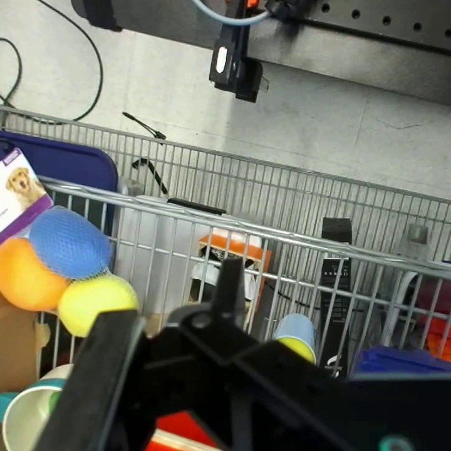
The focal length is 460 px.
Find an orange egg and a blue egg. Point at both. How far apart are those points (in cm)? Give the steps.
Orange egg: pixel (31, 285), depth: about 46.1 cm
Blue egg: pixel (70, 243), depth: about 44.6 cm
Difference across the image: about 6.4 cm
Depth difference = 46.1 - 44.6 = 1.5 cm
Straight-line distance = sqrt(difference across the image^2 + depth difference^2) = sqrt(6.4^2 + 1.5^2) = 6.6 cm
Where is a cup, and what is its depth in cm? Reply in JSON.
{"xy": [20, 409], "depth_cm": 51.0}
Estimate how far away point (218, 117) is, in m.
1.17
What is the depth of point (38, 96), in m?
1.20
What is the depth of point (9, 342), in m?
0.51
